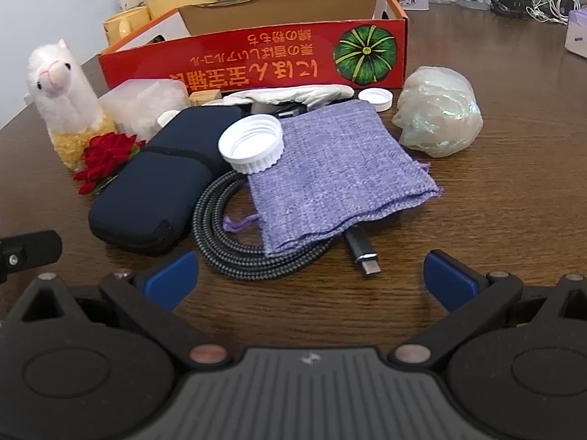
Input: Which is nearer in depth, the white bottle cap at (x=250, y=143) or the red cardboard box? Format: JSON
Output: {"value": "white bottle cap"}
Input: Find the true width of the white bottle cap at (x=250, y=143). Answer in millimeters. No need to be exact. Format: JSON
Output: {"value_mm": 40}
